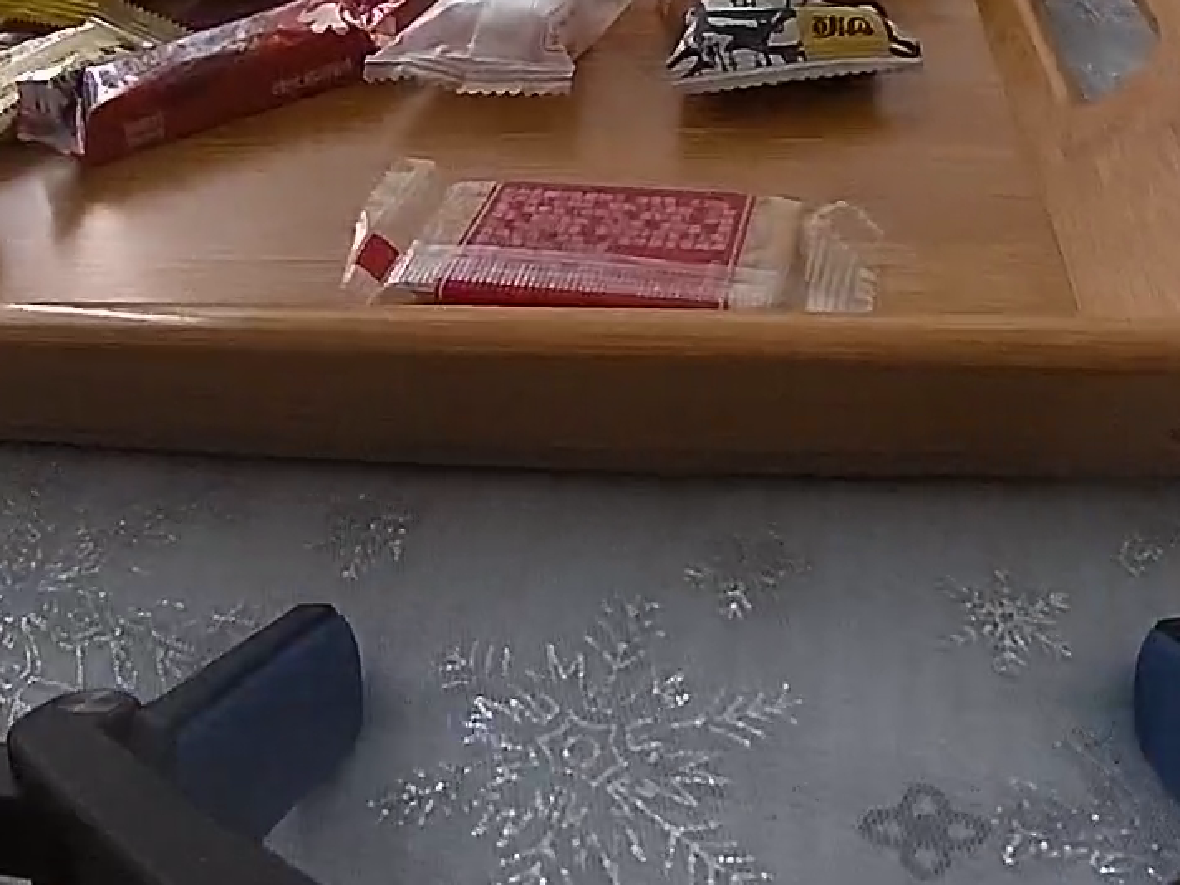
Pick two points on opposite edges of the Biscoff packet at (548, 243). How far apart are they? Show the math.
Real size ≈ 8.9 cm
Endpoints: (356, 224), (874, 276)
Size in the image = sqrt((874 - 356)^2 + (276 - 224)^2) = 521 px
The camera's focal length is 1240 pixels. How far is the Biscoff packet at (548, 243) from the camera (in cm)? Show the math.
Depth = focal length * real size / size in the image = 1240 * 8.9 / 521 = 21.2 cm
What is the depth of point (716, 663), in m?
0.152
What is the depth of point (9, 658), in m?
0.148
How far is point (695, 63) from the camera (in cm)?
24.6
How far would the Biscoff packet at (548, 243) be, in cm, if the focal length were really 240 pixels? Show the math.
Depth = focal length * real size / size in the image = 240 * 8.9 / 521 = 4.1 cm
